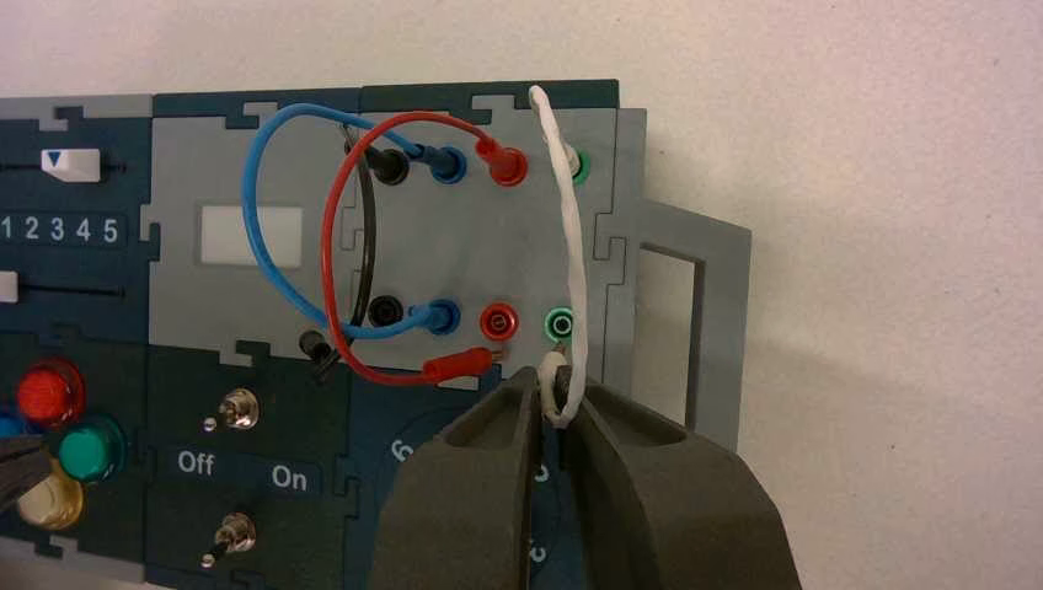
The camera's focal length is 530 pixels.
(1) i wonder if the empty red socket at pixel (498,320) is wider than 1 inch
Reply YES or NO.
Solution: NO
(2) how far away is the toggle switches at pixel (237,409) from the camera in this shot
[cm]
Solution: ~21.3 centimetres
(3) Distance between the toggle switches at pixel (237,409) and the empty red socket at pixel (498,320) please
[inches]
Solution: ~4.5 inches
